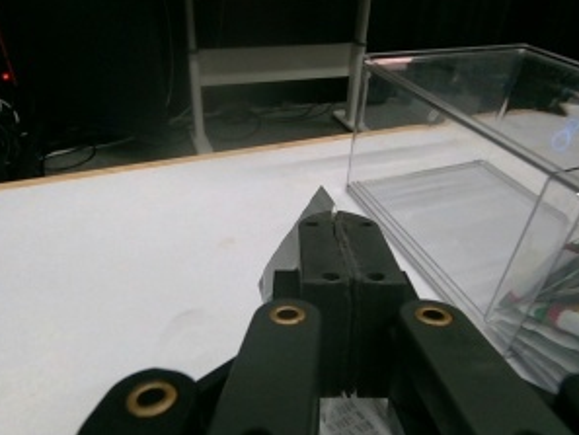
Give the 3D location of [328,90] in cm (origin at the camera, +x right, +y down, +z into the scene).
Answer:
(20.0, -64.8, 217.7)

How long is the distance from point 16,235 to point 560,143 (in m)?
0.414

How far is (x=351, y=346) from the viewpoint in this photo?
82 millimetres

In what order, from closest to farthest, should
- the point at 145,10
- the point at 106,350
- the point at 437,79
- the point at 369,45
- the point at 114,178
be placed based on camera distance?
the point at 106,350, the point at 437,79, the point at 114,178, the point at 145,10, the point at 369,45

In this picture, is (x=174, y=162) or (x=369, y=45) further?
(x=369, y=45)

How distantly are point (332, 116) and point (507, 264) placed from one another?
6.548 ft

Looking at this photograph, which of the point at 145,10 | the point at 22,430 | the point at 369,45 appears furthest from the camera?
the point at 369,45

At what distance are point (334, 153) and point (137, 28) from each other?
118.4 cm

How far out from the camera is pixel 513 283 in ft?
0.677

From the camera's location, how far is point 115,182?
14.08 inches

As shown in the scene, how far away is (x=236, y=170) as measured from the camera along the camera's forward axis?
38.1 cm

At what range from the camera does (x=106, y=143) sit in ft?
5.770

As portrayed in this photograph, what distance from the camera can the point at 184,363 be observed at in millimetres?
221

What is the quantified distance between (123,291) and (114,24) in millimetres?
1354

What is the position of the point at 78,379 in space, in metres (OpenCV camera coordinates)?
(-0.106, 0.082, 0.211)

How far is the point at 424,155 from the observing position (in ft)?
0.837

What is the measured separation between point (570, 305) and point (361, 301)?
0.176 meters

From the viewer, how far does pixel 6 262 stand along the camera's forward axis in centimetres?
27.6

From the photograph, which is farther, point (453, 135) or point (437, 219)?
point (437, 219)

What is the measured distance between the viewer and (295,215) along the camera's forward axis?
0.330 m

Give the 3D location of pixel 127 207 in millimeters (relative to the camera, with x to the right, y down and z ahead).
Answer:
(-126, -7, 330)

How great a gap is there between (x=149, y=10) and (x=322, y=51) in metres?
0.784

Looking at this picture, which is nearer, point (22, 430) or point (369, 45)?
point (22, 430)
